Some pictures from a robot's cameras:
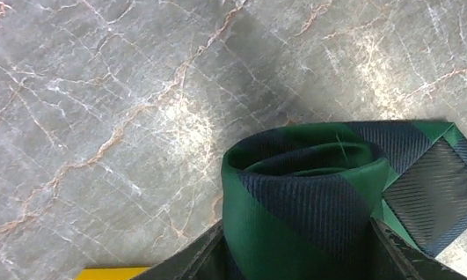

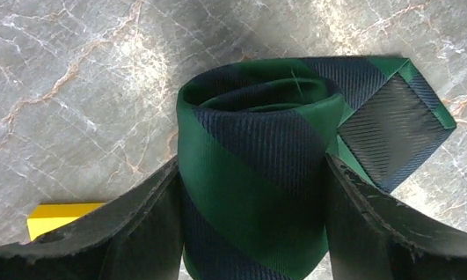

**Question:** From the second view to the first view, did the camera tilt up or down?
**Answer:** up

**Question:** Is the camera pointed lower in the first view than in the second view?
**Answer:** no

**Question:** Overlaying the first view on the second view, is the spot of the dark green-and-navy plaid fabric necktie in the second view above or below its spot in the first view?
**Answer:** above

